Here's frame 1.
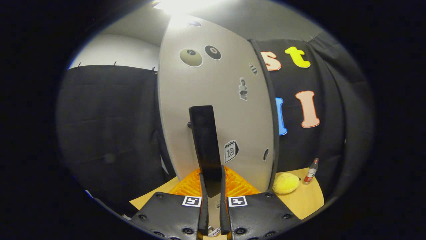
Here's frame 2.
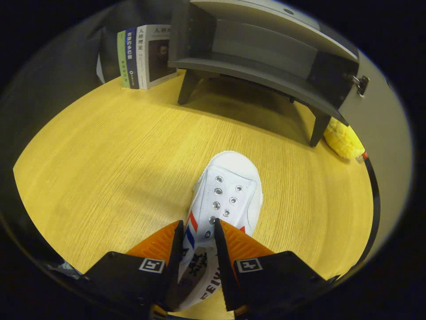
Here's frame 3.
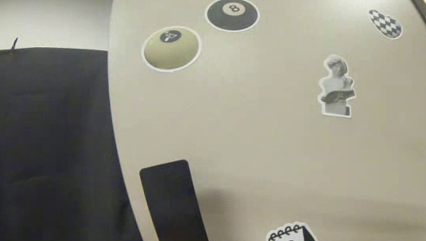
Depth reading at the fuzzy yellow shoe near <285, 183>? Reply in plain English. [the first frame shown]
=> Roughly 43.1 centimetres.
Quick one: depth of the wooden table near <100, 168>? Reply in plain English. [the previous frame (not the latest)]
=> 17.7 centimetres or so.
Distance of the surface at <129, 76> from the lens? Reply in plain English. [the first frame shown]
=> 74.7 centimetres.
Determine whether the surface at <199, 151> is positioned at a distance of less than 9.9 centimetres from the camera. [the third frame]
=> no
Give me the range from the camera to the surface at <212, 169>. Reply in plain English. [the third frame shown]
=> It's roughly 15.9 centimetres from the lens.
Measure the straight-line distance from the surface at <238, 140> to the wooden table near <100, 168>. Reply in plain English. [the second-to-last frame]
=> roughly 23.2 centimetres
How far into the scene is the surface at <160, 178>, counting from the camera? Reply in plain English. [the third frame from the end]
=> Somewhere near 93.9 centimetres.
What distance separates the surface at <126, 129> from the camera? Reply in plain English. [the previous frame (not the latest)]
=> I'd say 23.1 centimetres.
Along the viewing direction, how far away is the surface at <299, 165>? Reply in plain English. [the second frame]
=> Somewhere near 23.0 centimetres.
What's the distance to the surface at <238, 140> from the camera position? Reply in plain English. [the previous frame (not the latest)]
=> About 24.2 centimetres from the camera.
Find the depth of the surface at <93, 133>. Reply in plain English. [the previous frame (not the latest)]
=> Roughly 21.7 centimetres from the viewpoint.
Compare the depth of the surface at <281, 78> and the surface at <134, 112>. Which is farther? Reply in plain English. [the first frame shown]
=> The surface at <134, 112> is further.
